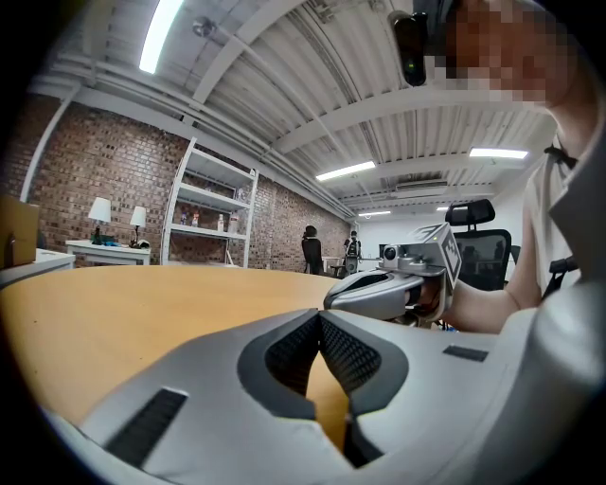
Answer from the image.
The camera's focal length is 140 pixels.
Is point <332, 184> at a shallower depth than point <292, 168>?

Nope

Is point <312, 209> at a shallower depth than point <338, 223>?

Yep

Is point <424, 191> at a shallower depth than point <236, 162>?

Nope

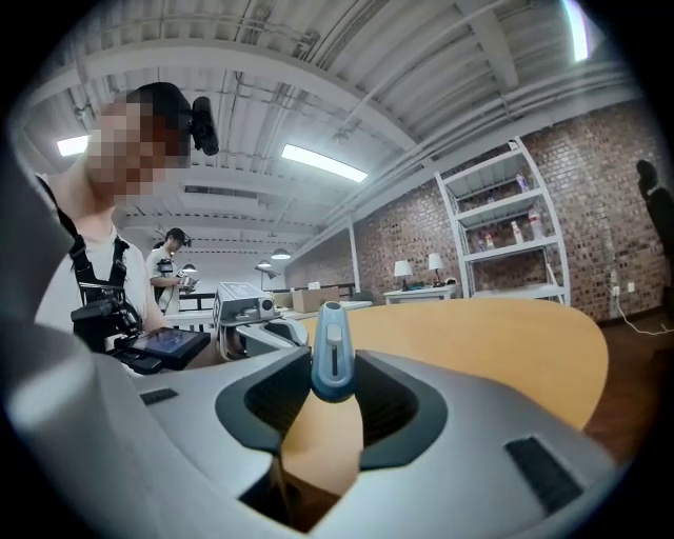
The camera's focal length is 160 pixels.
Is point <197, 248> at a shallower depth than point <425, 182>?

Nope

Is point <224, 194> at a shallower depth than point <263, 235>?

Yep

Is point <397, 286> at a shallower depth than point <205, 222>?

Yep

